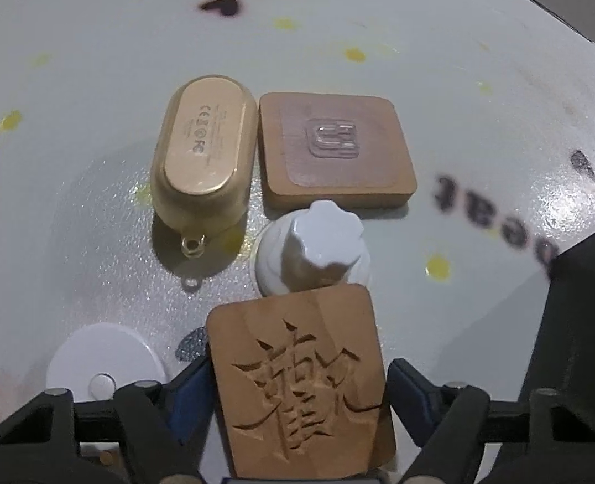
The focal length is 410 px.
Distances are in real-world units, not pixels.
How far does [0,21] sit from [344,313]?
1.084ft

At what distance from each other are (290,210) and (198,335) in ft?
0.237

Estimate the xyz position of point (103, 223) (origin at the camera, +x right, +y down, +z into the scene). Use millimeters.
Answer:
(-91, -10, 180)

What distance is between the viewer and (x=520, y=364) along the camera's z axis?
0.607 feet

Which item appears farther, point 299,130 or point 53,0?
point 53,0

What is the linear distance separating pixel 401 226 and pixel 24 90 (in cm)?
23.9

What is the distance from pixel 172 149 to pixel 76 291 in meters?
0.077

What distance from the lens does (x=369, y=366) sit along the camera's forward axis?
139mm

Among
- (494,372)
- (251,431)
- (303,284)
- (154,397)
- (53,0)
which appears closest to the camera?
(154,397)

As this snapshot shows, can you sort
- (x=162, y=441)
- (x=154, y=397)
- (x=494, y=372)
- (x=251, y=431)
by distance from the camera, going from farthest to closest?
(x=494, y=372) → (x=251, y=431) → (x=154, y=397) → (x=162, y=441)

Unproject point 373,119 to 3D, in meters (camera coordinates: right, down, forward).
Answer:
(0.040, -0.065, 0.210)

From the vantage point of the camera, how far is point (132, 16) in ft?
0.788

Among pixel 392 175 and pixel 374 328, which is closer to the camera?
pixel 374 328

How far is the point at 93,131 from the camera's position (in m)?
0.199

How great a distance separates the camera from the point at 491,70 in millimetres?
278

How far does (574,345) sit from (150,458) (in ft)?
0.592

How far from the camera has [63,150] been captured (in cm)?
19.2

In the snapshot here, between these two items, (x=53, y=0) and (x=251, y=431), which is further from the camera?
(x=53, y=0)

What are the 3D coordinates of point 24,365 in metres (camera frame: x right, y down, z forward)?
(-0.121, 0.052, 0.147)

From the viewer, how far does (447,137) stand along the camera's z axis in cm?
23.7

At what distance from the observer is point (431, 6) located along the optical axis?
0.989ft

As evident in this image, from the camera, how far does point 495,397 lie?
6.91 inches

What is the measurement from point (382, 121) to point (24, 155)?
0.195 m
